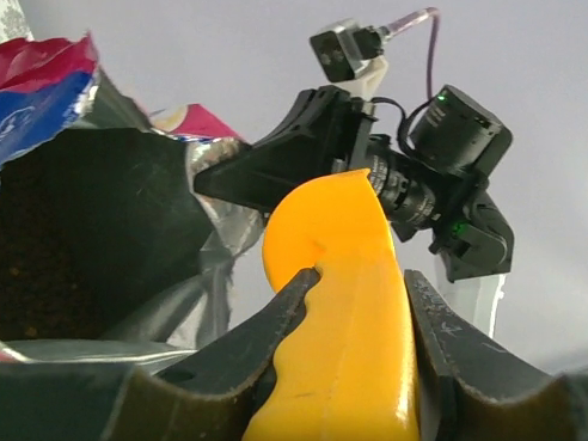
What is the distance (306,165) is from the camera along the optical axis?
1.208 ft

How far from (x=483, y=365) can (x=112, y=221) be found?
14.51 inches

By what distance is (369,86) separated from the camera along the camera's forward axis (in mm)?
385

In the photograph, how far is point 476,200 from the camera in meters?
0.412

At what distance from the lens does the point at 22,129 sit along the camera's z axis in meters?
0.248

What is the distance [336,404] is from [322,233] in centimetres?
10.3

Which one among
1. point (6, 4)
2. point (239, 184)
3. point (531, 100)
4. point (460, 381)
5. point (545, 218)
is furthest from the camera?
point (545, 218)

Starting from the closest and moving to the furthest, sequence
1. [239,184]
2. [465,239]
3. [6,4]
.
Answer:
[239,184], [465,239], [6,4]

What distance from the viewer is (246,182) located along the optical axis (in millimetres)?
351

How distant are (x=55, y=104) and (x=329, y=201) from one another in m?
0.151

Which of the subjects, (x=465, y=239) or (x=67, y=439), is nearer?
(x=67, y=439)

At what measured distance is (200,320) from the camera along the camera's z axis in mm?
342

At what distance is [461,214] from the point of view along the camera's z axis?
41.8cm

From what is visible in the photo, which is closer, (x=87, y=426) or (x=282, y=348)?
(x=87, y=426)

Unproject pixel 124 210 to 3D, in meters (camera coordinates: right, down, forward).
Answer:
(-0.121, -0.007, 0.395)

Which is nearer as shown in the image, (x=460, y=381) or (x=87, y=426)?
(x=87, y=426)

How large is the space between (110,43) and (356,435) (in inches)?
33.47

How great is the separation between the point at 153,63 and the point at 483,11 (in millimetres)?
517

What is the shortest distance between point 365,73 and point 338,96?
0.042 m

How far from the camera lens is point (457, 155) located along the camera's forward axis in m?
0.394

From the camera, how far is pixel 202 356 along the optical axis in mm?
85

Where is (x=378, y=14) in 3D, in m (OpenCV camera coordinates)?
(0.131, -0.317, 0.777)

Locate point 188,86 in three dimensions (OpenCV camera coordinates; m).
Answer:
(-0.161, -0.209, 0.827)
